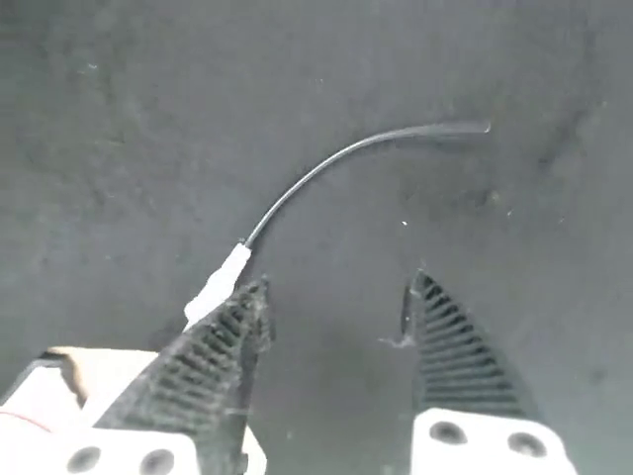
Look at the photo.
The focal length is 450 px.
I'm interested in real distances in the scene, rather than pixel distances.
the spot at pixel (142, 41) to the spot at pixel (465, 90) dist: 139 millimeters.
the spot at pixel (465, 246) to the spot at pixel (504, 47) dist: 94 millimeters.
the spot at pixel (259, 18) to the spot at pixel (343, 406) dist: 194 millimeters.
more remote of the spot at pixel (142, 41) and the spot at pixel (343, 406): The spot at pixel (343, 406).
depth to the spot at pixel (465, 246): 226 millimeters.
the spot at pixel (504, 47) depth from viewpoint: 201 millimeters.
